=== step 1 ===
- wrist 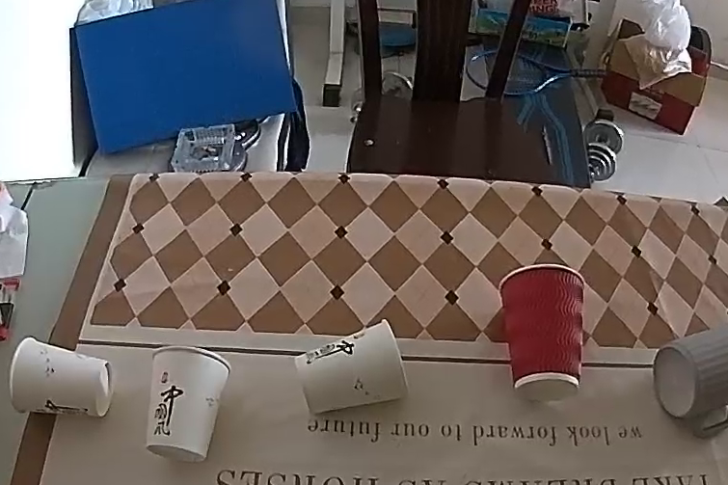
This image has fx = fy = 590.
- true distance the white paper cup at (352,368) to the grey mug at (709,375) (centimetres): 34.2
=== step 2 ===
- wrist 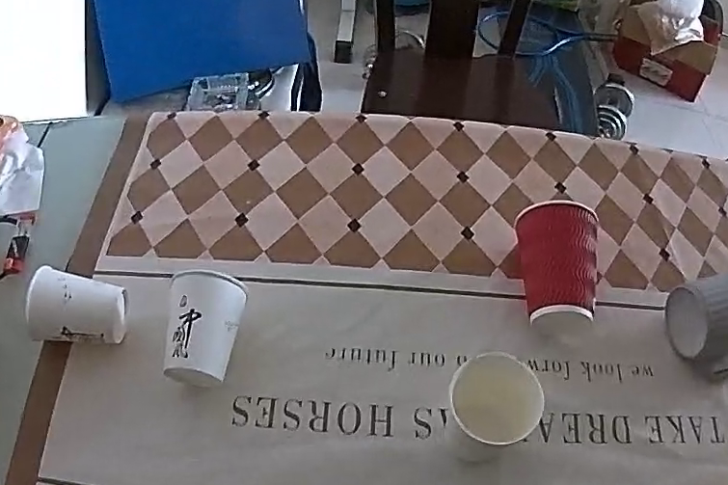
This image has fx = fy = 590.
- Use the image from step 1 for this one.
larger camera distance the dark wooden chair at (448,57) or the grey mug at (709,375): dark wooden chair
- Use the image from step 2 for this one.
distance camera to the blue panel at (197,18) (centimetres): 110.5
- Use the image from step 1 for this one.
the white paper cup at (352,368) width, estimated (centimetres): 6.1
